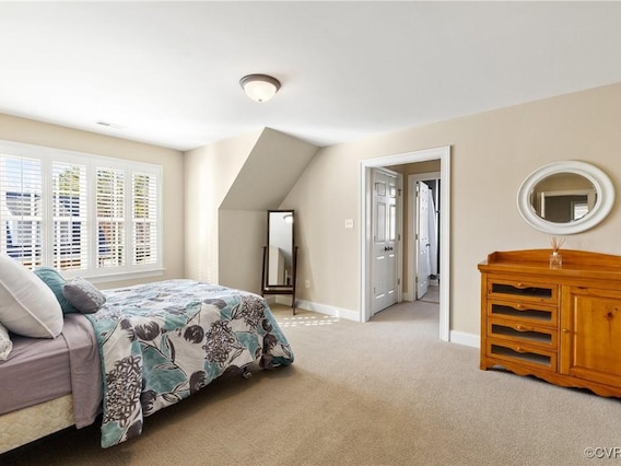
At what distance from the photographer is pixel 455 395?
2344mm

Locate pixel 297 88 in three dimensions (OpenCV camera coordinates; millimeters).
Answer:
(-110, -1226, 2684)

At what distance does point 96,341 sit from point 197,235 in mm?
3183

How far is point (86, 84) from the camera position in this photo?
2600 mm

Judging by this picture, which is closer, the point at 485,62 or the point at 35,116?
the point at 485,62

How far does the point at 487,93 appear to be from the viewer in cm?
280

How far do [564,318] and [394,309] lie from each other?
2.49 metres

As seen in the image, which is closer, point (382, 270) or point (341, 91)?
point (341, 91)

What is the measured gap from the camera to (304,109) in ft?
10.4

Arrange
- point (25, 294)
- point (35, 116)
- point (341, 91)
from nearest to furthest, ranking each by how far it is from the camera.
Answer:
point (25, 294)
point (341, 91)
point (35, 116)

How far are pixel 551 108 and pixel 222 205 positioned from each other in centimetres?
376

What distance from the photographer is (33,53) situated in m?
2.12

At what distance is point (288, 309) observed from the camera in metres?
4.80

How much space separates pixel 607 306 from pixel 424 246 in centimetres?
359

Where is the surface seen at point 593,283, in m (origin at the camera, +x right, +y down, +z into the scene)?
(2.05, 0.37, 2.36)

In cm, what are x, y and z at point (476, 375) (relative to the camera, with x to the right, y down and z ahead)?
(136, 118, 266)

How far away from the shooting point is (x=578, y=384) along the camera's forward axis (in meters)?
2.39

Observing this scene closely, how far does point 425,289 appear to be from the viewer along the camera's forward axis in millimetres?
5911

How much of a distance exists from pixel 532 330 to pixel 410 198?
2.97 metres

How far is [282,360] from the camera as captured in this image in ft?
8.83

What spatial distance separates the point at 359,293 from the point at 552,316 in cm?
209

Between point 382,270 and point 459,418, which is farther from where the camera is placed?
point 382,270

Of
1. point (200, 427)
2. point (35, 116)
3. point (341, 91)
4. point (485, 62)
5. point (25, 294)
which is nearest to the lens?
point (25, 294)
